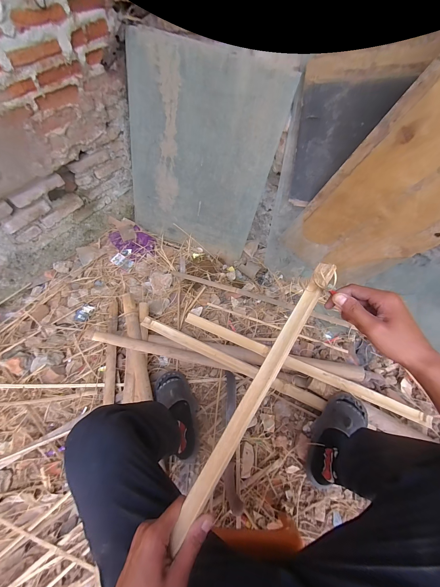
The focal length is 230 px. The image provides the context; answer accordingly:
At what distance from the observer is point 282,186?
0.919m

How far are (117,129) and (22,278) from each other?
2.727ft

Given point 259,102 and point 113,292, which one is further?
point 113,292

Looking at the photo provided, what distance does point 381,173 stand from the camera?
67.5 cm

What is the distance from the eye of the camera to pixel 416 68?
54.2 cm

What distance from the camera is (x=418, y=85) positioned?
51.5cm

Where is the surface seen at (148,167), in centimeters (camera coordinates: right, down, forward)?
(-33.2, -58.5, 109.0)

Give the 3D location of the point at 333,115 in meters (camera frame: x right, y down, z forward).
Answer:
(0.342, -0.536, 0.704)

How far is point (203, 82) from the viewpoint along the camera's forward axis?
0.807 m

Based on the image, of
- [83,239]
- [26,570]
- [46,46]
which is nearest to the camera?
[26,570]

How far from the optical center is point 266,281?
109.3 centimetres

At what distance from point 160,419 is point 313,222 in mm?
866

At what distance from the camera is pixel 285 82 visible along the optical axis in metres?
0.709

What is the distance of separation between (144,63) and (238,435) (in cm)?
120.6

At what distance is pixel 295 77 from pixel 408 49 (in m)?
0.275

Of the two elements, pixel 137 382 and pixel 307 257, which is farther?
pixel 307 257

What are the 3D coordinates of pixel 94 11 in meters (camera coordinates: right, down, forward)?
(-0.444, -0.999, 0.828)

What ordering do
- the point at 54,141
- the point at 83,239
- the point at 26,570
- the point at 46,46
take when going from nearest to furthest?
the point at 26,570 < the point at 46,46 < the point at 54,141 < the point at 83,239

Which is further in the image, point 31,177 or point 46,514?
point 31,177

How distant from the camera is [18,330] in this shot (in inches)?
39.50

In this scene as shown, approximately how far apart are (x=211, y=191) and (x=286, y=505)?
1.157 m

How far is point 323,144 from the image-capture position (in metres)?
0.760

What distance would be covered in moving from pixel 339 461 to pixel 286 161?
95.2cm
